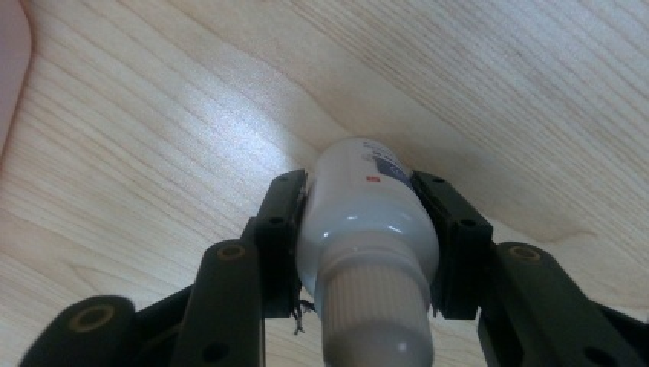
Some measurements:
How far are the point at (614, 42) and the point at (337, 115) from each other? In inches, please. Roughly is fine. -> 3
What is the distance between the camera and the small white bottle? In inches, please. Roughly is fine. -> 3
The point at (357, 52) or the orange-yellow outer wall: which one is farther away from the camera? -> Not in frame.
